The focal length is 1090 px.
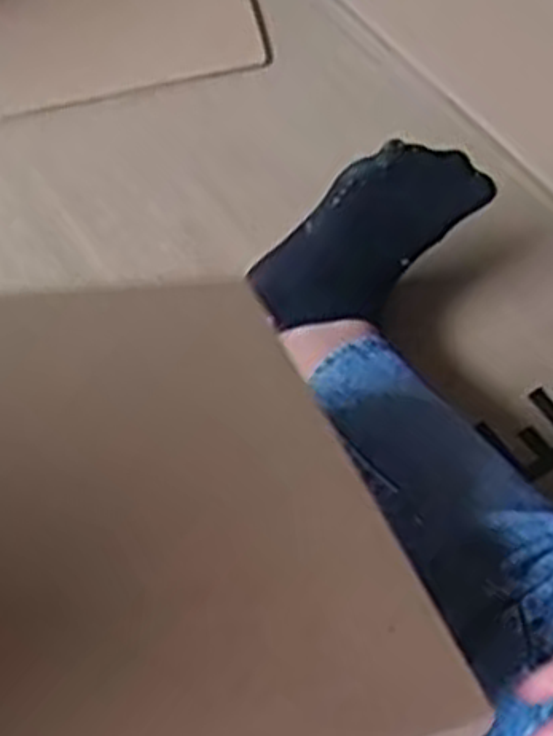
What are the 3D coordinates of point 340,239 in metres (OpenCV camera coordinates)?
(0.048, -0.092, 0.821)

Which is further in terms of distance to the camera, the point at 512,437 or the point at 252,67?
the point at 252,67

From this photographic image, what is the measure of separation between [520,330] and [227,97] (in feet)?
1.236

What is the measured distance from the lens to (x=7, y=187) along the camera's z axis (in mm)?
999

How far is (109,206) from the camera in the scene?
3.179 ft

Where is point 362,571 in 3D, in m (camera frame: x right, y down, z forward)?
(0.040, 0.095, 0.506)

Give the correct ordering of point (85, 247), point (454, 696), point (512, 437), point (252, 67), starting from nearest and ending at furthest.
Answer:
point (454, 696) < point (512, 437) < point (85, 247) < point (252, 67)

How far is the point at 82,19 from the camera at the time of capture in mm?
1119

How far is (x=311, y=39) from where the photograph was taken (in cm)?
106.0

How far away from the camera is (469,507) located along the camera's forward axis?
61.7cm

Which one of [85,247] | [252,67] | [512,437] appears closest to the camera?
[512,437]

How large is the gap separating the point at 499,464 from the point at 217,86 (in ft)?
1.775

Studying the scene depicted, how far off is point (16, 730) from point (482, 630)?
9.93 inches

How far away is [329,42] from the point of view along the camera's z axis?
41.67 inches

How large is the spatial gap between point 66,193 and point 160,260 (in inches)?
4.75

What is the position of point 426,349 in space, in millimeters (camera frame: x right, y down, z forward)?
(112, -13, 819)

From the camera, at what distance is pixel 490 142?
3.098ft

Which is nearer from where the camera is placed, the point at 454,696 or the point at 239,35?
the point at 454,696

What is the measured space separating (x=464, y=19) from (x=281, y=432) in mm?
632

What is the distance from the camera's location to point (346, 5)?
42.45 inches

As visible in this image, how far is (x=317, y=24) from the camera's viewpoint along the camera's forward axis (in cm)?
106.7

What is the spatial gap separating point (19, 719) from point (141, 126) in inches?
27.31

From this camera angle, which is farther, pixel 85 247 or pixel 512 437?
pixel 85 247
